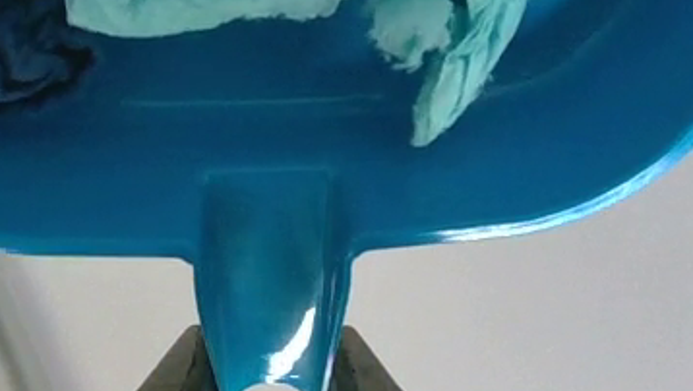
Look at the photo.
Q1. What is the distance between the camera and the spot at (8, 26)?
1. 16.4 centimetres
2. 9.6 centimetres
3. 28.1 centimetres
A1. 2

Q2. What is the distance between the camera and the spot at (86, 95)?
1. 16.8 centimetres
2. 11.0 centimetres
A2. 2

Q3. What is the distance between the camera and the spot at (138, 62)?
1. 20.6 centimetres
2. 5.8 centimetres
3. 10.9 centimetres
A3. 3

